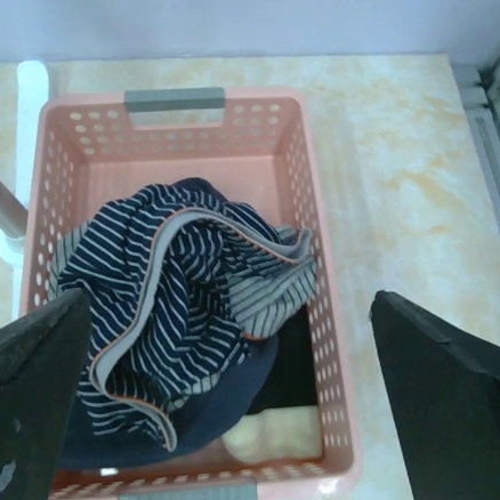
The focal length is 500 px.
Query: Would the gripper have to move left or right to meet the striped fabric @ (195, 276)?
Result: left
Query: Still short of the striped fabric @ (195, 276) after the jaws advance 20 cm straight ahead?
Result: no
